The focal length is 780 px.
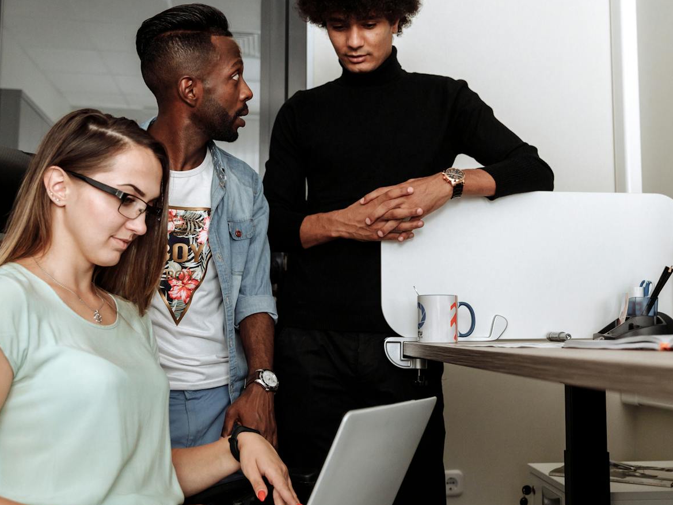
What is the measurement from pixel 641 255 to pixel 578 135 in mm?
1026

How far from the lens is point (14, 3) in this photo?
2.61 m

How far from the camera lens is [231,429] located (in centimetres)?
151

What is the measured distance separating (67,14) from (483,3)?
1.39 m

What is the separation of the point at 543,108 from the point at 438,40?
431 mm

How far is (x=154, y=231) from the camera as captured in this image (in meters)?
1.42

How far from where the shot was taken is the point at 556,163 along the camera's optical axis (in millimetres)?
2666

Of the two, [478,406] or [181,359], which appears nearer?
[181,359]

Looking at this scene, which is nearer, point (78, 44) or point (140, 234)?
point (140, 234)

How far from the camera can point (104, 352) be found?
3.86 ft

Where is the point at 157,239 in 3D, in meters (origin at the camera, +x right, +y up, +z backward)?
(-0.32, 0.02, -1.43)

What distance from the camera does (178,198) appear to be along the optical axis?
1965mm

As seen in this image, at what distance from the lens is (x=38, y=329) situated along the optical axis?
42.1 inches

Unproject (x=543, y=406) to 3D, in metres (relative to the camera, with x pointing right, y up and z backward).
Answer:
(0.69, -0.51, -2.57)

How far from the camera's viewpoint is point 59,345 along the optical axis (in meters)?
1.08

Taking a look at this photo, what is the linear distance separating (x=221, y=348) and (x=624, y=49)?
171 centimetres

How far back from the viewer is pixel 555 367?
2.45ft

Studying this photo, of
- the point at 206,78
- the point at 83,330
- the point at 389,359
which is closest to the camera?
the point at 83,330

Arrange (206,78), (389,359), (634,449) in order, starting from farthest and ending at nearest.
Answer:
(634,449)
(206,78)
(389,359)

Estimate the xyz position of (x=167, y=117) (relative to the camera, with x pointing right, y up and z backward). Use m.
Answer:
(-0.43, 0.34, -2.04)

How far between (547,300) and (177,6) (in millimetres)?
1480

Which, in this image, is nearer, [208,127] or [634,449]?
[208,127]

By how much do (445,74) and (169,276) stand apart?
130cm
